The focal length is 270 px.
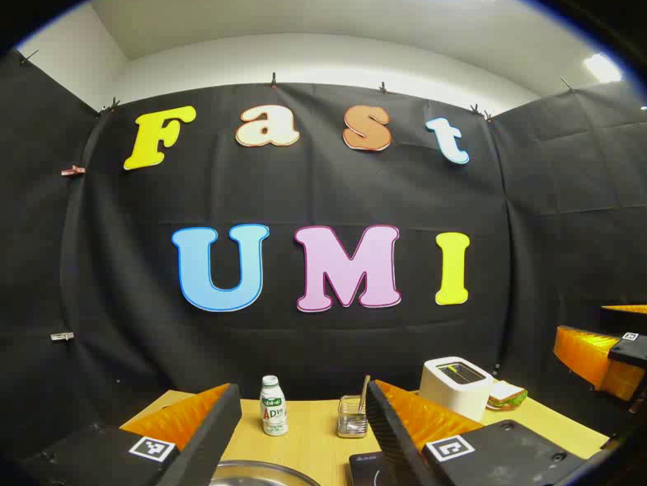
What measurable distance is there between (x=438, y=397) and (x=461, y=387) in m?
0.090

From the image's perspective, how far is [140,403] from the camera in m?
0.643

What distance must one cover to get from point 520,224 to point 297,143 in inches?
38.62

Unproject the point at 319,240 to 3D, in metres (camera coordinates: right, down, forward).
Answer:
(-0.013, -0.010, 0.865)

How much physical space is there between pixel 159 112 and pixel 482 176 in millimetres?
1454

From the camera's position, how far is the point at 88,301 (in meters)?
0.683

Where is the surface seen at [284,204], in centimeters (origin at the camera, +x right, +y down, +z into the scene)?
(-12.8, -14.8, 86.7)

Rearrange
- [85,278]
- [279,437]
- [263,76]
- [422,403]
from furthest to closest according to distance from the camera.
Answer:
[263,76]
[85,278]
[279,437]
[422,403]

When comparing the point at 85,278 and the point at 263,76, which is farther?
the point at 263,76

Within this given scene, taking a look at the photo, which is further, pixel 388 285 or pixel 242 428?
pixel 388 285

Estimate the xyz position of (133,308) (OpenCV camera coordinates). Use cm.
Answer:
(-66.5, 24.6, 72.3)

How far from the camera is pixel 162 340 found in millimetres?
724

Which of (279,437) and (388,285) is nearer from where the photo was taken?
(279,437)

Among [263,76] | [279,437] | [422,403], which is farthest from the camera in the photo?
[263,76]

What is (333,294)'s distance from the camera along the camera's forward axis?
845 mm

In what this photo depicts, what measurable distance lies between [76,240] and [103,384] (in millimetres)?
657

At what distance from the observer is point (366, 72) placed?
104.4 centimetres

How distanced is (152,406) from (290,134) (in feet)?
3.841

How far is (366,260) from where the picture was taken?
87.3 centimetres

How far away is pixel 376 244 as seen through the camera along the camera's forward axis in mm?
886

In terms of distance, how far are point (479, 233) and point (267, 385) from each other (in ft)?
3.152

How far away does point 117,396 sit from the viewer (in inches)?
24.18

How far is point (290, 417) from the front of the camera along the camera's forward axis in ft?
1.949
